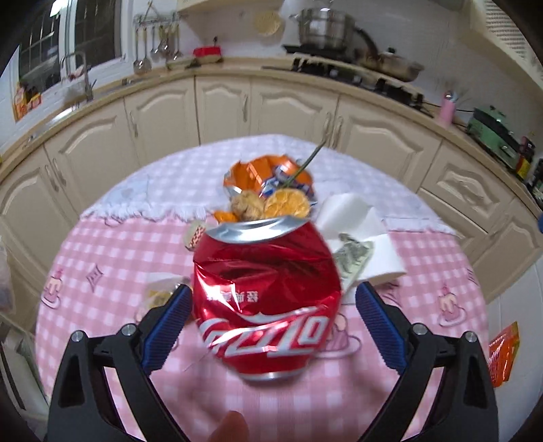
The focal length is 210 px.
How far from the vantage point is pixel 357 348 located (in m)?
0.138

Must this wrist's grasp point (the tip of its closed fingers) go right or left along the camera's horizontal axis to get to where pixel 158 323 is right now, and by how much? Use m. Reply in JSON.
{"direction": "left", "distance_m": 0.049}

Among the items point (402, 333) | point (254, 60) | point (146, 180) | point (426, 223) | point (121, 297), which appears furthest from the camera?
point (254, 60)

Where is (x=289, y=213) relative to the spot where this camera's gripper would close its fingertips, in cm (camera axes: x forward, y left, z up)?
(3.6, -1.3, 4.6)

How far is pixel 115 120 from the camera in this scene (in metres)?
0.650

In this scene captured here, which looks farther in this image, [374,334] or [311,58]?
[311,58]

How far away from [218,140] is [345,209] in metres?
1.098

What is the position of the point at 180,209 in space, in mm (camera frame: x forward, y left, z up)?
(224, 107, 21)

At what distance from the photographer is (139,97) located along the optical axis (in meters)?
0.694

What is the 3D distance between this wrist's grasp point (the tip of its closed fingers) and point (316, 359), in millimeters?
73

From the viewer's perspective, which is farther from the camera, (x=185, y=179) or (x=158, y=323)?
(x=185, y=179)

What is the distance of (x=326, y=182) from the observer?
0.918 ft

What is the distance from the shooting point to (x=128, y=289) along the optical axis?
0.506ft

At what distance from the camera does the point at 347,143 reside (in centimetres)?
72.8

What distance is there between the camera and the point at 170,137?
0.987 m

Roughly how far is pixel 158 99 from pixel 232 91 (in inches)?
15.28

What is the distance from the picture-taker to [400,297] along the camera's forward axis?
169 millimetres

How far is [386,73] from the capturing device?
0.584 metres

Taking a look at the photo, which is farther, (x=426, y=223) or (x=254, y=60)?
(x=254, y=60)

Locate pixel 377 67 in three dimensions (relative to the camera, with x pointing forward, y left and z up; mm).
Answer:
(582, -421, 648)

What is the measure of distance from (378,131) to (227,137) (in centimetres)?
76.8

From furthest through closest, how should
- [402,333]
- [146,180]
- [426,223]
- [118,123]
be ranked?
[118,123] → [146,180] → [426,223] → [402,333]

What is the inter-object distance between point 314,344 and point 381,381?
0.092 m

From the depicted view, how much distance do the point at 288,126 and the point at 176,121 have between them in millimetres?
638

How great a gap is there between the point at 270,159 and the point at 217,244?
0.136 m

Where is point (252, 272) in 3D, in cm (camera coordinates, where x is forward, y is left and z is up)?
(10.6, 1.1, -2.3)

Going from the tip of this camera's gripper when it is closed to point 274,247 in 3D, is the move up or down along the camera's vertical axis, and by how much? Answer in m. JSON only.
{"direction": "up", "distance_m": 0.025}
